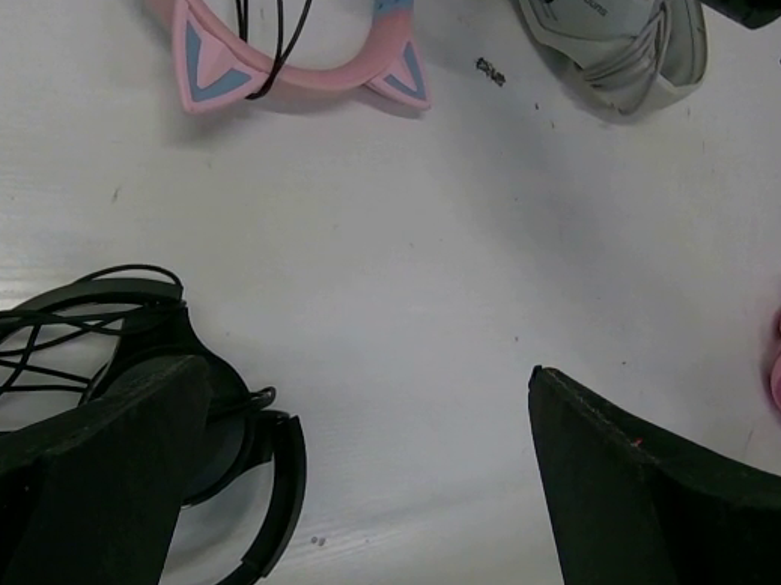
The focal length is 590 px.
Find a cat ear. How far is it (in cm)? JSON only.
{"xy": [401, 83], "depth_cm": 35.9}
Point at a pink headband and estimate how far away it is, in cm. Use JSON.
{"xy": [220, 69], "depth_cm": 27.1}
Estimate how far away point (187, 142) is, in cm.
30.3
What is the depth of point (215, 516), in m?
0.297
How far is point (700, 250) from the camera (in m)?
0.565
